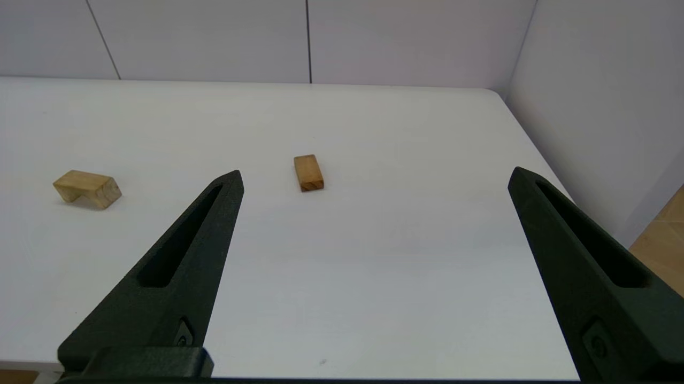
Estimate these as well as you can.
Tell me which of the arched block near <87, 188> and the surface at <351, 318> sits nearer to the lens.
The surface at <351, 318> is in front.
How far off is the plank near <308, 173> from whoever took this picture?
About 427 mm.
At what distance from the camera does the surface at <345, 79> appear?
About 669 mm from the camera.
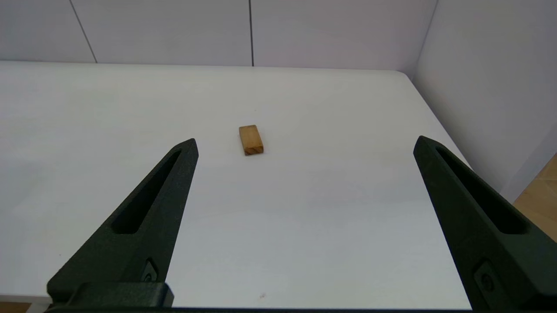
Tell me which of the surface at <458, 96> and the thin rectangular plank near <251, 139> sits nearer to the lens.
The thin rectangular plank near <251, 139> is in front.
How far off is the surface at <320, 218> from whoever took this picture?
About 330 mm.
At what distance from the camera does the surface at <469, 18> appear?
About 463 mm from the camera.
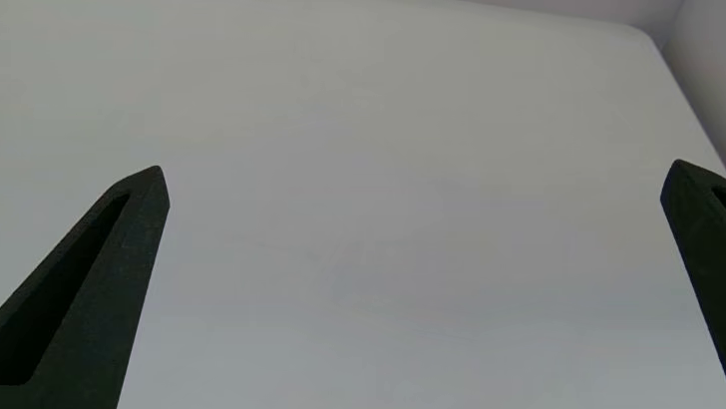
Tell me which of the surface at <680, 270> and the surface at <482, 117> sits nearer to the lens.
The surface at <680, 270> is in front.
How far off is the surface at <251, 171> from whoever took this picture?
About 423 mm.
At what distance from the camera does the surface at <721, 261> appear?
About 105 mm from the camera.
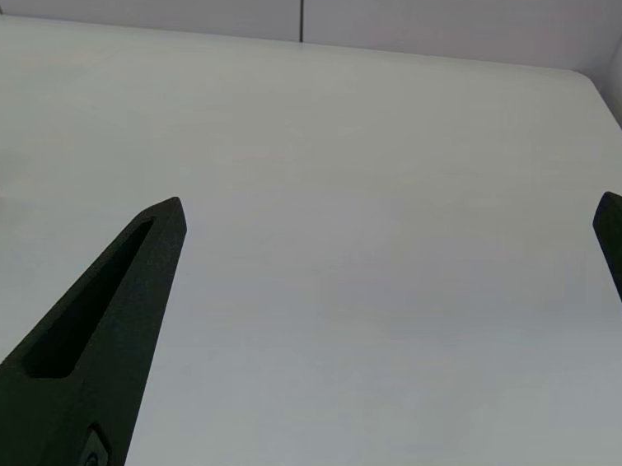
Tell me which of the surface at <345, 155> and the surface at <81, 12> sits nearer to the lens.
The surface at <345, 155> is in front.
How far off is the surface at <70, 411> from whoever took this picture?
About 72 mm.
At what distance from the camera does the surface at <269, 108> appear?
About 544 mm from the camera.
